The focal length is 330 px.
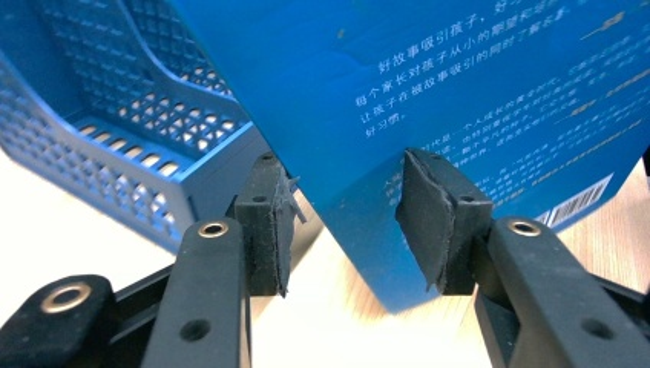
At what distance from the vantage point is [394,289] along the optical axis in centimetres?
18.9

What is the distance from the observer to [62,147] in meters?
0.24

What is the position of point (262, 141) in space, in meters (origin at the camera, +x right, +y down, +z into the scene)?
(-0.041, -0.028, 0.221)

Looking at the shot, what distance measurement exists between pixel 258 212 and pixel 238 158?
0.455 ft

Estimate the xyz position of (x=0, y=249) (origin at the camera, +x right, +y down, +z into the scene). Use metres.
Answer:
(-0.244, 0.049, 0.249)

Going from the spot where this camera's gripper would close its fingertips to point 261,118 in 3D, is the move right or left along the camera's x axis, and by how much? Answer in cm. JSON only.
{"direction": "left", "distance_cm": 2.1}

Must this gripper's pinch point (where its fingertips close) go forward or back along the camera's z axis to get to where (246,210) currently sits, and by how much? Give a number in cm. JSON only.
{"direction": "back", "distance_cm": 3.1}

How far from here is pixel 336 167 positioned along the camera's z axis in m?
0.10

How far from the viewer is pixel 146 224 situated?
0.799 feet

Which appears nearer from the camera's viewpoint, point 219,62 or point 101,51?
point 219,62

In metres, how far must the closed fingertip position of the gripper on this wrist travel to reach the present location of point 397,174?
0.02

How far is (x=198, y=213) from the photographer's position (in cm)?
19.6

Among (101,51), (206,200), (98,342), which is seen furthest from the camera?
(101,51)

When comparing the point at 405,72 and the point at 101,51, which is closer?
the point at 405,72

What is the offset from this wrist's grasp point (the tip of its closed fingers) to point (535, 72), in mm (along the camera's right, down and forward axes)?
(65, -32, 1)

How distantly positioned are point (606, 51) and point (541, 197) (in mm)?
82

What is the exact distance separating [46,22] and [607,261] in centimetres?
52.3

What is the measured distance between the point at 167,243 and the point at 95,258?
0.188 feet

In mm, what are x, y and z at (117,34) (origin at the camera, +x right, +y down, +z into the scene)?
(-172, -124, 272)

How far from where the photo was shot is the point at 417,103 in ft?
0.36

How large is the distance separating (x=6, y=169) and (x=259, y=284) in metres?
0.36

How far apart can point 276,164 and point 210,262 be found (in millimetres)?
40

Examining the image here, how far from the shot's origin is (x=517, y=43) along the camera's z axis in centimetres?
10.0

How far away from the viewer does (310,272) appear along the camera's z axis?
0.24 m

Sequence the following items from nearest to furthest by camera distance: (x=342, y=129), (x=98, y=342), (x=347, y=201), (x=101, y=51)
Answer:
(x=98, y=342) < (x=342, y=129) < (x=347, y=201) < (x=101, y=51)

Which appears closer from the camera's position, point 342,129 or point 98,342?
point 98,342

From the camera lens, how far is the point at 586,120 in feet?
0.50
